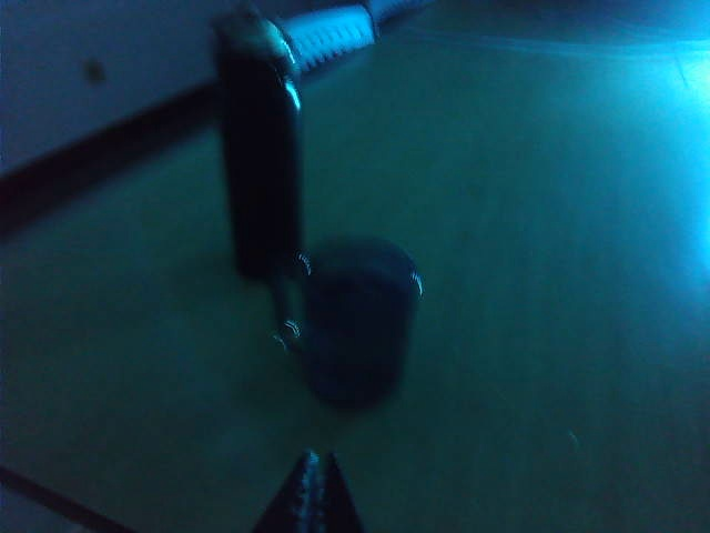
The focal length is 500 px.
### Relative to the point at (153, 166), how far back does the point at (618, 143) sit (cm)? A rough figure will do.
10 cm

### Need depth of the point at (333, 218) from the camera. [cm] A rough figure will do.
56 cm

### Find the distance between the point at (333, 218) and the point at (681, 164). [cm] A rough figure will do.
50 cm

### Camera-to-point at (495, 89) range (cm)? A rough figure will do.
94 cm

### Which of these is closer to the viewer: the point at (681, 164) or the point at (625, 502)?
The point at (625, 502)

